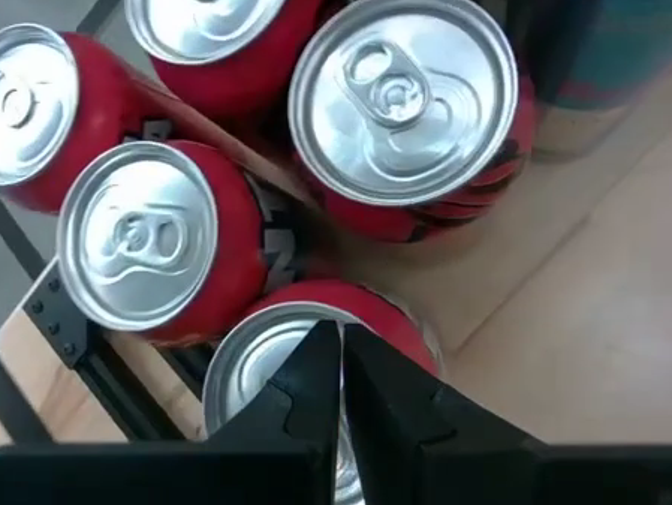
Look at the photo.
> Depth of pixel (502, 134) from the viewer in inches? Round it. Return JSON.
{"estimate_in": 4}
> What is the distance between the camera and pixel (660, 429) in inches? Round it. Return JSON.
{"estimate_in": 10}
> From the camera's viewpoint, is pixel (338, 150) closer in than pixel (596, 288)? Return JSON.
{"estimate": true}
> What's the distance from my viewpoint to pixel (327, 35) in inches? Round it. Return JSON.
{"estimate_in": 5}
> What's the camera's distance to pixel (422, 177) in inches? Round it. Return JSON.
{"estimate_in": 5}
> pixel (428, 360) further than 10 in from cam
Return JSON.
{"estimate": false}
